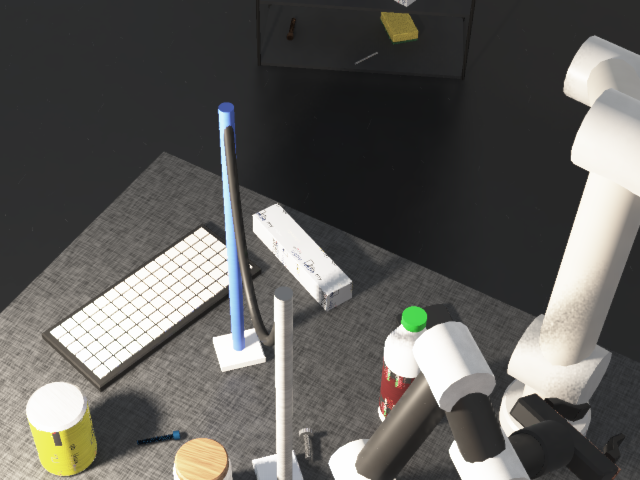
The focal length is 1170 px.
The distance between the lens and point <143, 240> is 1.77 m.
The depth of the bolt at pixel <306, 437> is 1.52 m.
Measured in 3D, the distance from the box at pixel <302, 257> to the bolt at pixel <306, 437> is 0.29 m.
